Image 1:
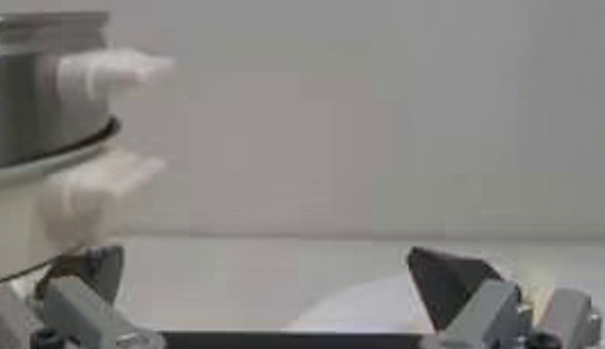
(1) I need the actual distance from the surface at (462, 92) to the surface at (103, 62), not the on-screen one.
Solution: 387 millimeters
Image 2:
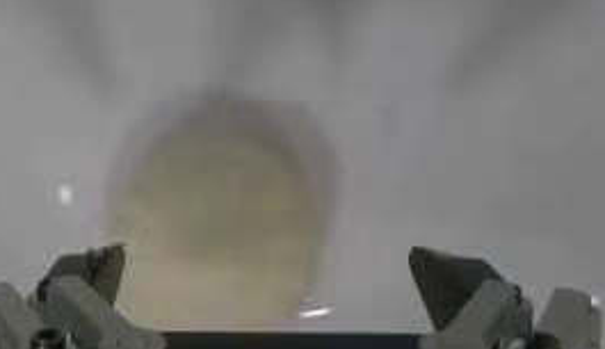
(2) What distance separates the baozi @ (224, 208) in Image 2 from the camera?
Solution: 294 millimeters
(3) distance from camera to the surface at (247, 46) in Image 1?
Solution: 682 millimeters
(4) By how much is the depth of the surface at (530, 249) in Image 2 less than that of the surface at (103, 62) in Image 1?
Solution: 62 millimeters
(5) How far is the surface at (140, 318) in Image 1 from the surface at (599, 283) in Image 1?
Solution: 351 millimeters
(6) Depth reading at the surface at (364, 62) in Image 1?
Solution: 679 millimeters
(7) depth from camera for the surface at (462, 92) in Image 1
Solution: 684 millimeters
